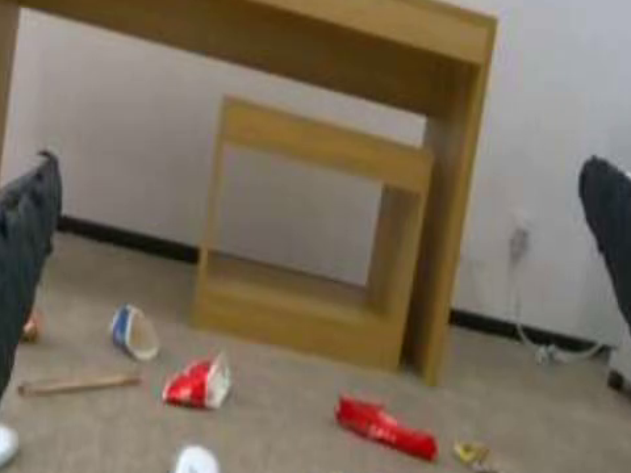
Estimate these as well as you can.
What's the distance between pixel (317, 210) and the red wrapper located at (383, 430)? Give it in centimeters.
100.6 cm
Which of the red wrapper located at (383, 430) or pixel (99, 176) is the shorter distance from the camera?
The red wrapper located at (383, 430)
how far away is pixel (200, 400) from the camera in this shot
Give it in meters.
1.280 m
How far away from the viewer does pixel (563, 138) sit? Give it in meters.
2.397 m
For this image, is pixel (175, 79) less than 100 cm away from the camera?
No
